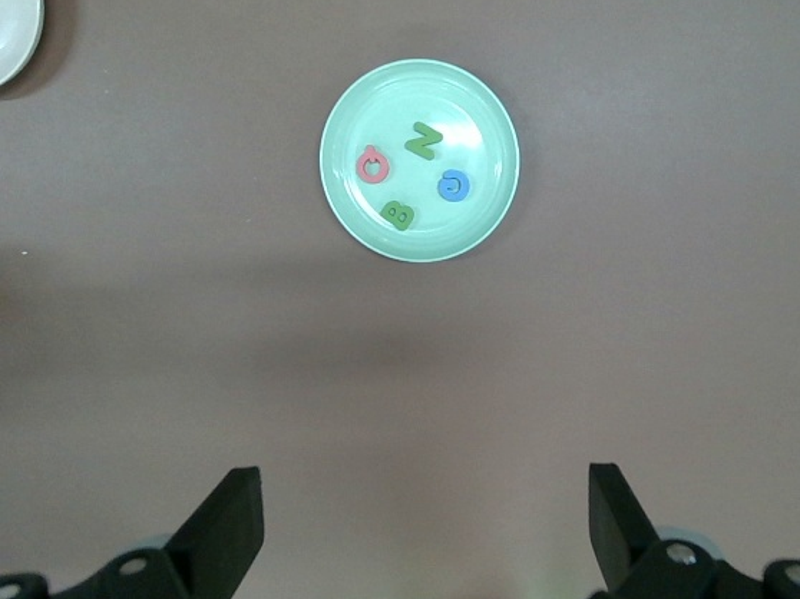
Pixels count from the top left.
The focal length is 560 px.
what's the forward distance to the mint green plate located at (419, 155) from the fingertips along the tool axis
(Unit: inches) Return JSON. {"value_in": 16.7}
Calculate the tool-frame translation, excluding approach, that aligns the gripper with the mint green plate. (Unit: inches) Return JSON. Use signs: + is right and down. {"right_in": -1.1, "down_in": -5.2}
